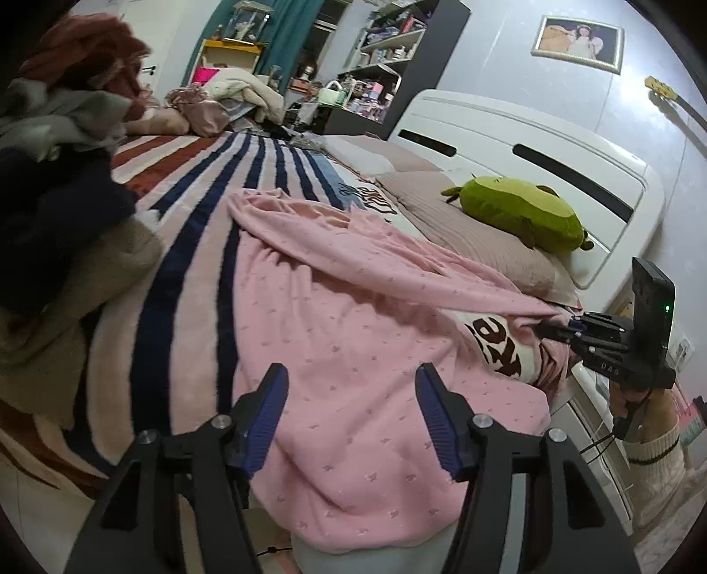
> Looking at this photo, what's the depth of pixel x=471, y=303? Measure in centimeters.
26.0 centimeters
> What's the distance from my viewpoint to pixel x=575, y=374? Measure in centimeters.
41.1 centimeters
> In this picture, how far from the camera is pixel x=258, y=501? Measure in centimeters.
12.3 centimeters
